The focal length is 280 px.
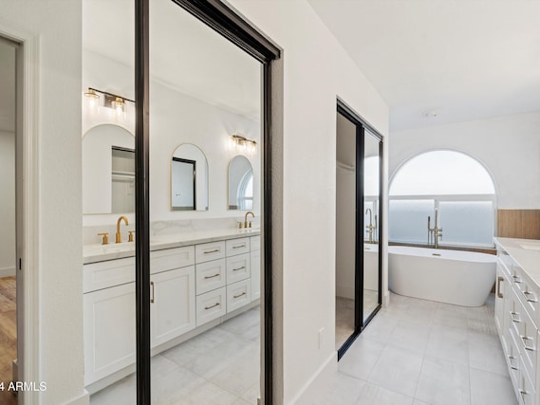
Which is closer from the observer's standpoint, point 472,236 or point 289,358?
point 289,358

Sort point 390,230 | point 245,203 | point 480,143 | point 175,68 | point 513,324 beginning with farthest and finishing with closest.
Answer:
1. point 390,230
2. point 480,143
3. point 513,324
4. point 245,203
5. point 175,68

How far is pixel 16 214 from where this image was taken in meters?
0.68

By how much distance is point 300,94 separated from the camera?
5.48 ft

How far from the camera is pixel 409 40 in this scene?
208 centimetres

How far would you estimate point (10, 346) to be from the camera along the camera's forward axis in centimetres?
67

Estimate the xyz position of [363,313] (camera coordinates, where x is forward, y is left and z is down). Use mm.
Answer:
(2809, -947, 1129)

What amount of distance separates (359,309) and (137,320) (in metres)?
2.31

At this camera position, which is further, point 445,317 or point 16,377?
point 445,317

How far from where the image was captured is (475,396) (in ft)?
5.88

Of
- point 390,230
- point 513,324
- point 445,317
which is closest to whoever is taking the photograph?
point 513,324

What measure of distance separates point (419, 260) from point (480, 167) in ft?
6.08

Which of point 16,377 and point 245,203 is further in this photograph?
point 245,203

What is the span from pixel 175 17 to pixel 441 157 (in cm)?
462

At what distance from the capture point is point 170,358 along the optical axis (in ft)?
3.57

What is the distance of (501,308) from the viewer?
2318 millimetres

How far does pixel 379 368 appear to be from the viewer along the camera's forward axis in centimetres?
214

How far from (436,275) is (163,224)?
3.70 metres

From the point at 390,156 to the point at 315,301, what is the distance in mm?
3771

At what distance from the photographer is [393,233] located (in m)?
4.84

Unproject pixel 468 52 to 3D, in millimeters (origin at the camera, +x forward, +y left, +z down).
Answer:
(2227, -1626, -1228)

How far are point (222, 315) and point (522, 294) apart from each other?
5.59ft

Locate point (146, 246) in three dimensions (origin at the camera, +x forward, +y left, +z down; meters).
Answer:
(0.97, 0.42, 0.15)
